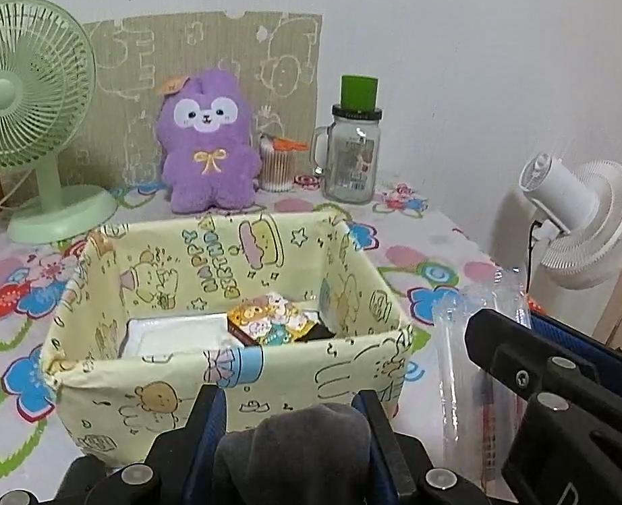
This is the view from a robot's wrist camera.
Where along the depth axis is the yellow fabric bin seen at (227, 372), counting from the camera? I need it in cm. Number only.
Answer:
18.6
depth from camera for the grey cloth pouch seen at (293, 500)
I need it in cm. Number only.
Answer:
8.2
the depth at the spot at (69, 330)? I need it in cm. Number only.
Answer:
20.3
